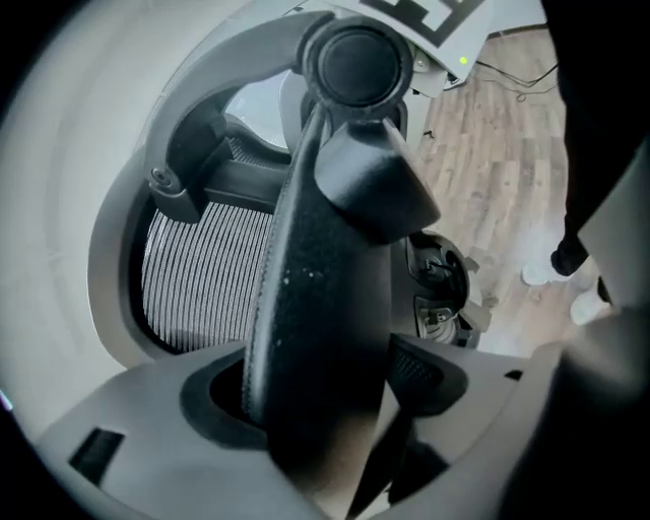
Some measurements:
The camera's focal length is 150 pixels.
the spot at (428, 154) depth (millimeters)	1026
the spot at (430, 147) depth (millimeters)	1011
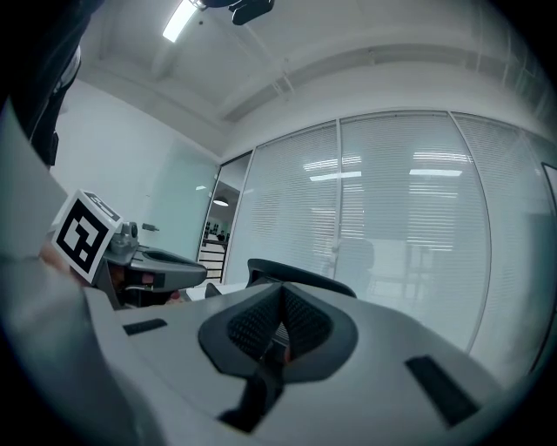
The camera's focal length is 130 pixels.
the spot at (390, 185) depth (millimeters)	693
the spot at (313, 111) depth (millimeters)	1238
